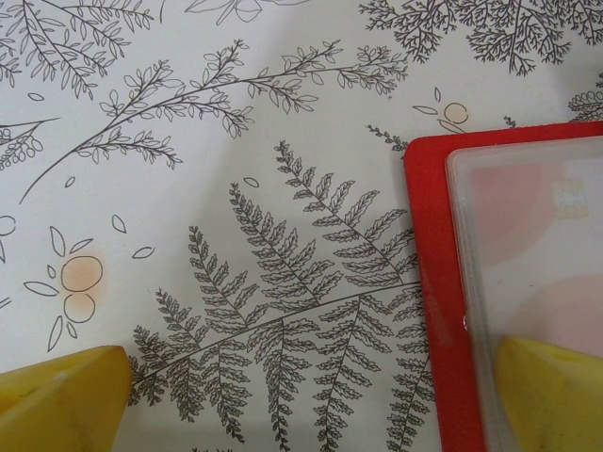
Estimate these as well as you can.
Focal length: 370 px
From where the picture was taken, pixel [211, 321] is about 106 mm away.
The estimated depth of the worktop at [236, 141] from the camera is 116 mm.
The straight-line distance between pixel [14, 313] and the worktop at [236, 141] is 84 mm.
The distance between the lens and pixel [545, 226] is 102 mm.
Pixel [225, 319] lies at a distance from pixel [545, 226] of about 94 mm.
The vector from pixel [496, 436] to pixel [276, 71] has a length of 124 mm.
